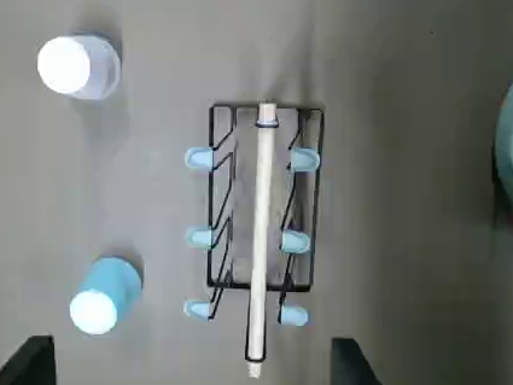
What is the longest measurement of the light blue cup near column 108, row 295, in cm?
10.1 cm.

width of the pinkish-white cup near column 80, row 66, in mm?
69 mm.

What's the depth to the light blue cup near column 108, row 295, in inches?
20.8 in.

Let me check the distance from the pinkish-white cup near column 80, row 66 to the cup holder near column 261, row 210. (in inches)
9.7 in.

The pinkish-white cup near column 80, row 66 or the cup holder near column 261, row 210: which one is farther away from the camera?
The pinkish-white cup.

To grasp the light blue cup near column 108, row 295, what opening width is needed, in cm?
6.2 cm.

